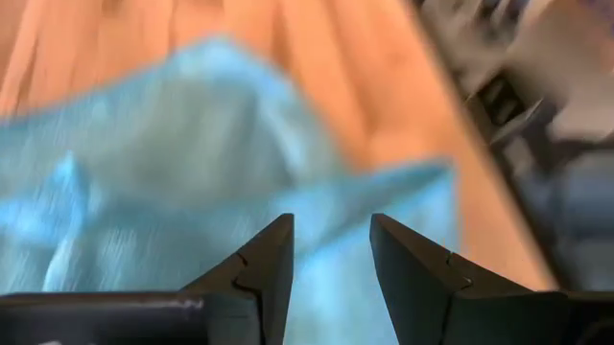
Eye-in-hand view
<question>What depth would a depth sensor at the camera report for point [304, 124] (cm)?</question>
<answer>21.8 centimeters</answer>
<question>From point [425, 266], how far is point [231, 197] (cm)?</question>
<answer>13.2 centimeters</answer>
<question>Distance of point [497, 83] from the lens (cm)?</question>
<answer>22.6 centimeters</answer>
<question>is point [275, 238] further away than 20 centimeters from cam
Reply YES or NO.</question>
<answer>NO</answer>
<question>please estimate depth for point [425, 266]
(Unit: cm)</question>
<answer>6.8 centimeters</answer>
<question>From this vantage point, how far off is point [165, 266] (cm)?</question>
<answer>15.5 centimeters</answer>
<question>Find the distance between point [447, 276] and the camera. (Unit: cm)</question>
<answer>6.3 centimeters</answer>
